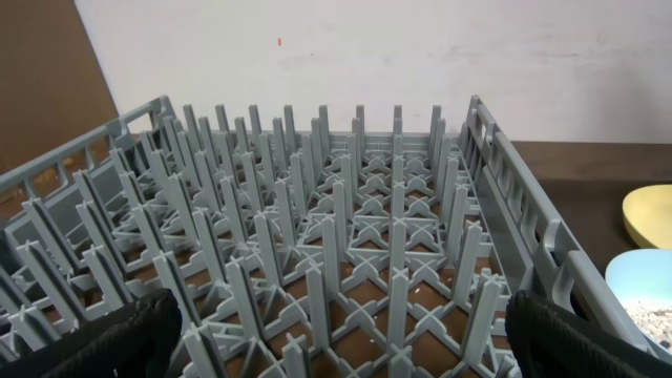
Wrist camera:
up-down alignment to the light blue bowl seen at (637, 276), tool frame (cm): down: 11.8
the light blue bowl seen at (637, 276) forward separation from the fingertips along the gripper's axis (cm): 15.2
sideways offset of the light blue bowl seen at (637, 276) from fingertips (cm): right: 25.1
